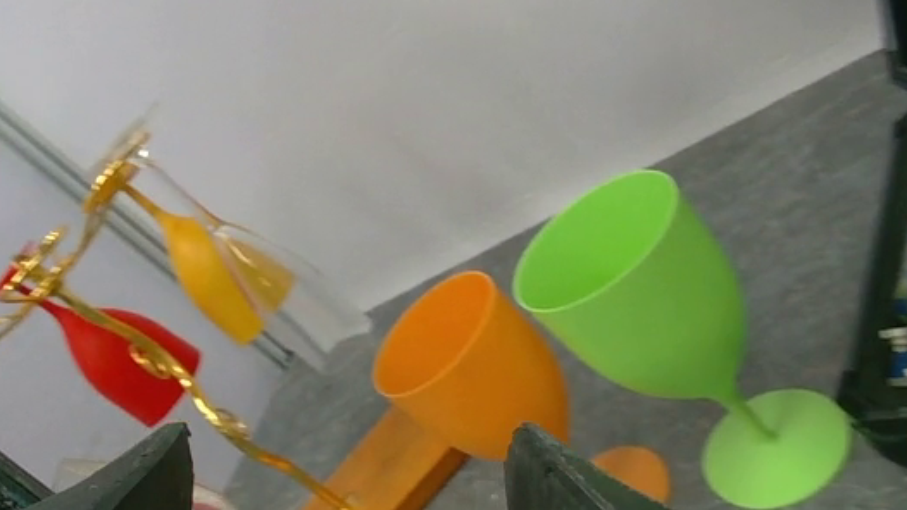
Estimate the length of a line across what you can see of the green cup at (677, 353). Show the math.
True size ~ 18.2 cm
Edges: (571, 207), (787, 504)
Size in pixels = sqrt((787 - 571)**2 + (504 - 207)**2) = 367 px
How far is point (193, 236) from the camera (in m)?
0.586
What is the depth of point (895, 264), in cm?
34.0
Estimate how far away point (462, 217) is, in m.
0.824
